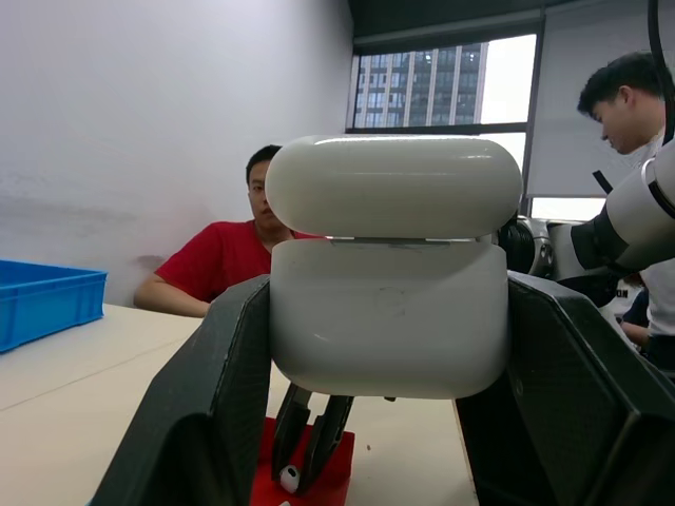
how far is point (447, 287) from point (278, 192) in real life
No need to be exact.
Close to 0.04m.

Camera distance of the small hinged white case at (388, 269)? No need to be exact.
0.09m.

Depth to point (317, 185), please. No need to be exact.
I'd say 0.08m.

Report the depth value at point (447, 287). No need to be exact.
Maybe 0.08m.

